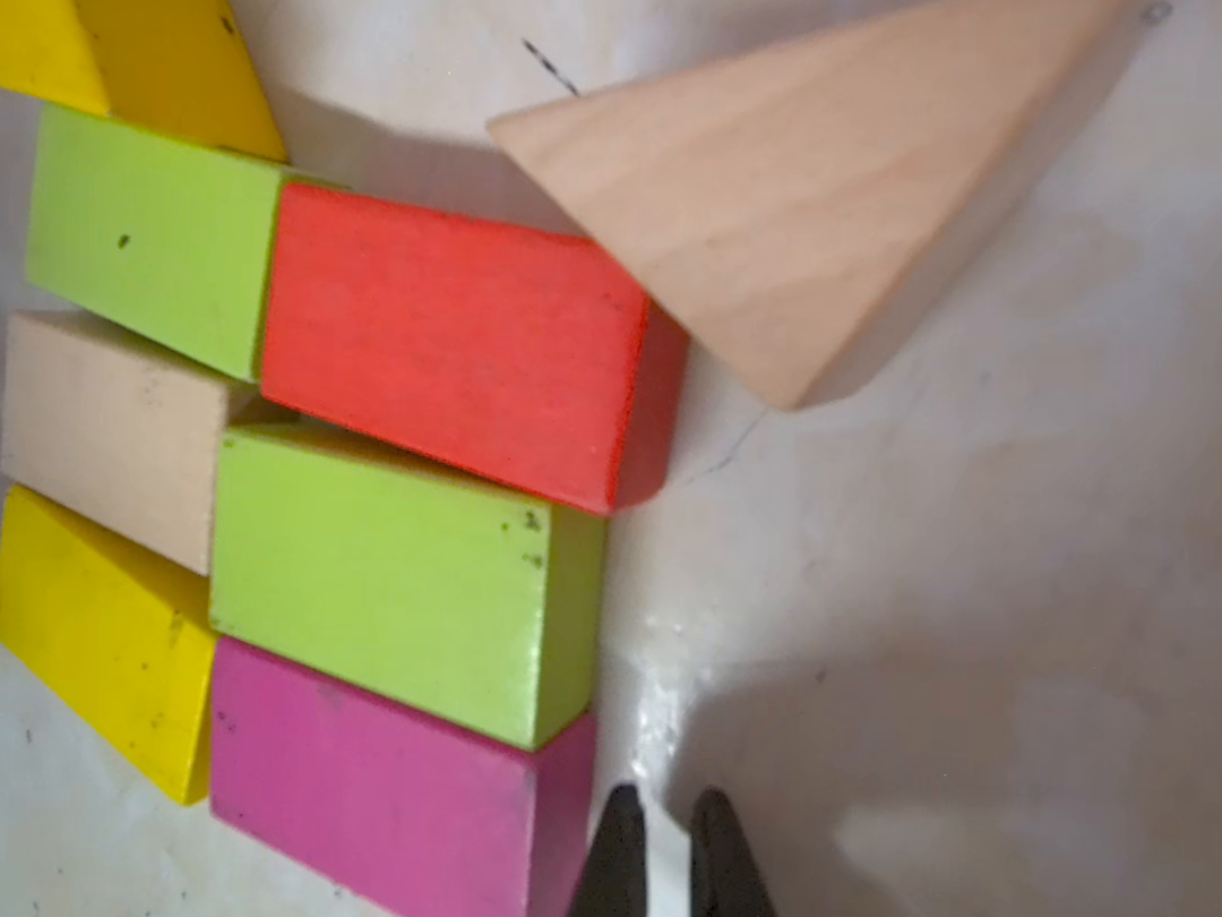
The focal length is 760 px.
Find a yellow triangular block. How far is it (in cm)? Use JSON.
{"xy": [94, 18], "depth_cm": 10.5}
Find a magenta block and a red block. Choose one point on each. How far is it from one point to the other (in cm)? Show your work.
Magenta block: pixel (441, 821), depth: about 10.2 cm
Red block: pixel (456, 335), depth: about 9.7 cm
Offset across the image: about 6.0 cm
Depth offset = 10.2 - 9.7 = 0.5 cm
Straight-line distance = sqrt(offset across the image^2 + depth offset^2) = sqrt(6.0^2 + 0.5^2) = 6.0 cm
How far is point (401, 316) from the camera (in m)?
0.101
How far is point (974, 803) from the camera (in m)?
0.087
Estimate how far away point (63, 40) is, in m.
0.104
